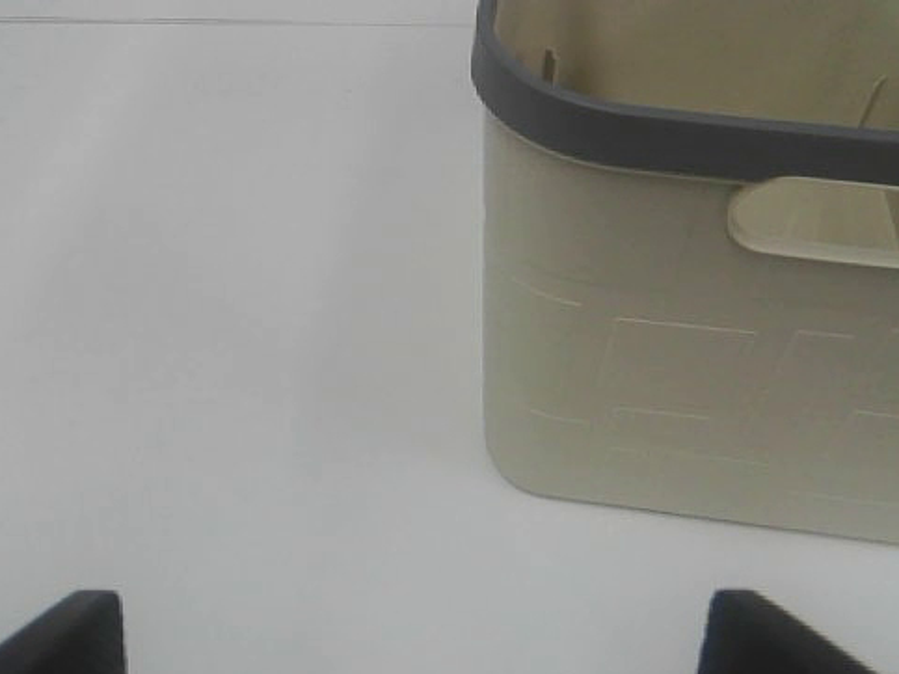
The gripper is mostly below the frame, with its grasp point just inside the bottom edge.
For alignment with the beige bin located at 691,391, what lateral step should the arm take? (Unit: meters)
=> right 0.106 meters
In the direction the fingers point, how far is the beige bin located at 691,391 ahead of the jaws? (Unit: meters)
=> 0.214 meters
